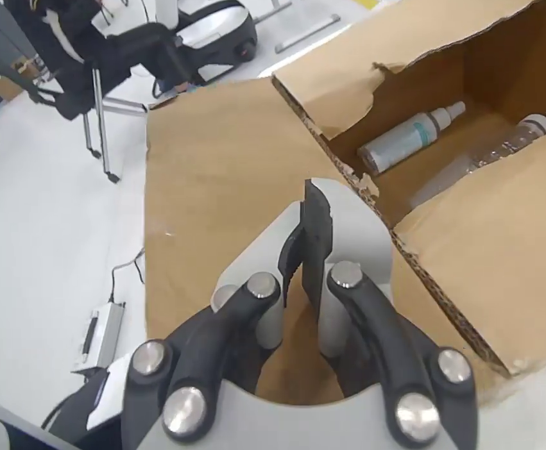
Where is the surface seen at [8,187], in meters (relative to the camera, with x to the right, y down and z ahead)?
(-2.088, -0.296, 2.551)

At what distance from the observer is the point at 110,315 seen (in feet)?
4.090

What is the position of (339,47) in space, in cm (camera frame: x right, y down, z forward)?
(5.9, -16.3, 26.6)

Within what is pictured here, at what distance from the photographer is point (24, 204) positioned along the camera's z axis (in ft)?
7.412

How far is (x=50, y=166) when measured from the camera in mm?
2420

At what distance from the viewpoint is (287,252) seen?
0.103 m

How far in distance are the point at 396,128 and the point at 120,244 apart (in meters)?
1.530

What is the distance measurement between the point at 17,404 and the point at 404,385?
1.822 m

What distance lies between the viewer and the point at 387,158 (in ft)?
1.125

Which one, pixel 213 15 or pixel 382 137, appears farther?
pixel 213 15

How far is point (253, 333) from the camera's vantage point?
0.084 metres

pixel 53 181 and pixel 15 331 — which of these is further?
pixel 53 181

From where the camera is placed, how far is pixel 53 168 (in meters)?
2.390

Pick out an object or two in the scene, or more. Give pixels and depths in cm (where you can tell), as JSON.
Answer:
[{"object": "clear plastic bottle", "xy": [505, 147]}, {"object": "white spray bottle", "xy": [416, 134], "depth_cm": 33.4}]

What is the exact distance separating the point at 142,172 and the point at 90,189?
404 millimetres

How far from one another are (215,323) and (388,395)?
43 mm

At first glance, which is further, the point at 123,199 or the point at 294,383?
the point at 123,199

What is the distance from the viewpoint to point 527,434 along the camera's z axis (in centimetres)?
19.9
